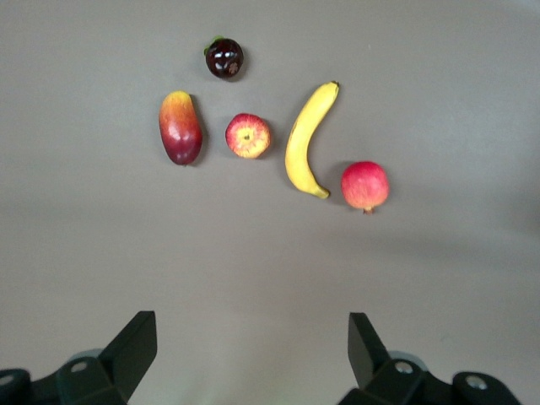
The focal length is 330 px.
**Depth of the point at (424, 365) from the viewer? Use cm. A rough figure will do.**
Roughly 63 centimetres from the viewpoint.

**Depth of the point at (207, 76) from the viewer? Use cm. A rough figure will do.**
Roughly 56 centimetres from the viewpoint.

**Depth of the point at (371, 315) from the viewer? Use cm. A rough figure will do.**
Roughly 62 centimetres from the viewpoint.

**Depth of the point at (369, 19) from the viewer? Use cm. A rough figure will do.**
Roughly 52 centimetres from the viewpoint.

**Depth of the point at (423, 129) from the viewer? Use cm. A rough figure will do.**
Roughly 55 centimetres from the viewpoint.

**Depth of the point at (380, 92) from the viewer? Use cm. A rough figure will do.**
Roughly 54 centimetres from the viewpoint.

